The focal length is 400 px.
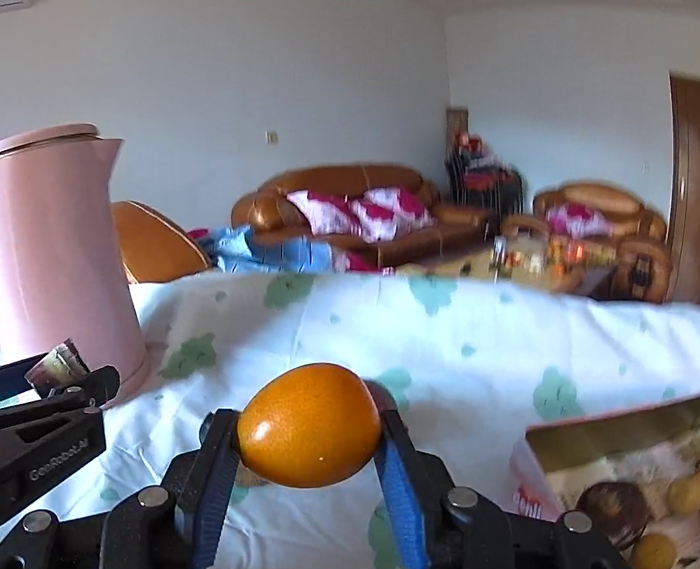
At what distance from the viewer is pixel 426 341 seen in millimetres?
332

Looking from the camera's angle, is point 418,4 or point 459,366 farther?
point 418,4

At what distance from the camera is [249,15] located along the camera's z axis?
2.451m

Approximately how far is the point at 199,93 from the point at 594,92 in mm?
3695

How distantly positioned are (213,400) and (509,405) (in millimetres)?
232

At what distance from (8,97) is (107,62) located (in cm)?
65.7

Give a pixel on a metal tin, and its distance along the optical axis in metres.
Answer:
(619, 422), 0.197 metres

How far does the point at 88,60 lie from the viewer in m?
1.761

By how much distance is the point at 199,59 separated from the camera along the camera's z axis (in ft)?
7.509

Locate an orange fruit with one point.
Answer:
(309, 435)

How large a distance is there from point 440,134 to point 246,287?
441.7cm

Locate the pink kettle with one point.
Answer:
(52, 252)

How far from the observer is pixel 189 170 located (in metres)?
2.423

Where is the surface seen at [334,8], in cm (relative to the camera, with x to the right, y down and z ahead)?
(-6.3, -247.1, 296.0)

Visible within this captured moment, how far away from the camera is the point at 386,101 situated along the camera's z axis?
360.0cm

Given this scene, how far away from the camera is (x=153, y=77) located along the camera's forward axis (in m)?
2.096

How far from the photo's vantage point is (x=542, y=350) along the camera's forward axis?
30.8 centimetres

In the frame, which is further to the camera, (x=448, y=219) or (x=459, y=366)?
(x=448, y=219)

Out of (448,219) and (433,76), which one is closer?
(448,219)

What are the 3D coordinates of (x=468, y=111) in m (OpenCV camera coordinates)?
(1.430, -2.033, 4.263)
